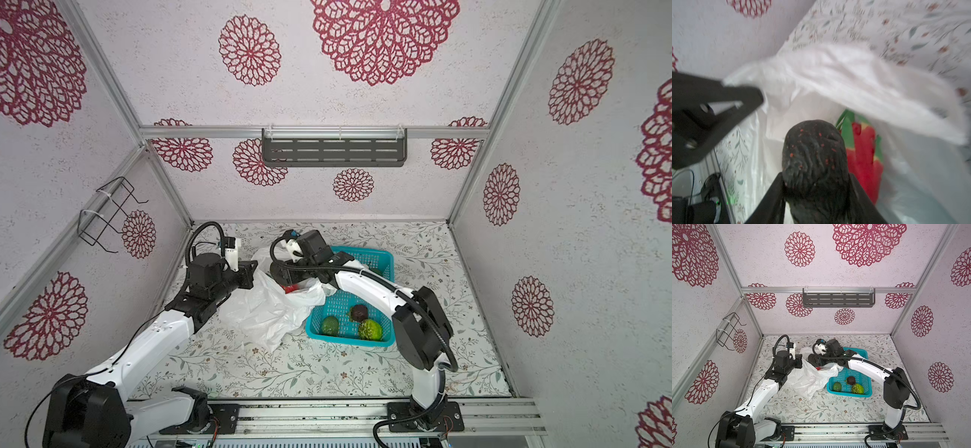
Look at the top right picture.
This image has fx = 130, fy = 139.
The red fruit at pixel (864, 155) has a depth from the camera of 17.7 cm.
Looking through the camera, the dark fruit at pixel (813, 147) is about 7.6 cm away.
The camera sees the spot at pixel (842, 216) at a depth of 7.5 cm.
